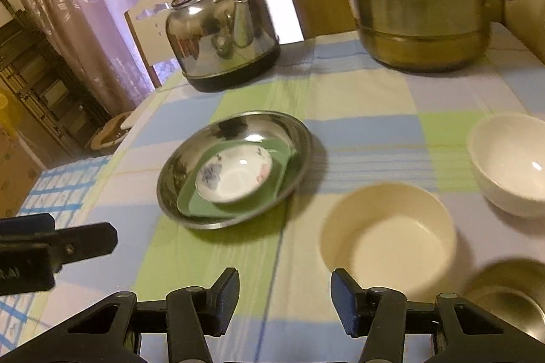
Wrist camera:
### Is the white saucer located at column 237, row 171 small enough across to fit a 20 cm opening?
yes

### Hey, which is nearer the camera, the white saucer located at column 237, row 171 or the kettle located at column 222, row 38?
the white saucer

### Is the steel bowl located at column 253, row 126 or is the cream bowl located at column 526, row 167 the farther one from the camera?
the steel bowl

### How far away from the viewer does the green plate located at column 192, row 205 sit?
~402 mm

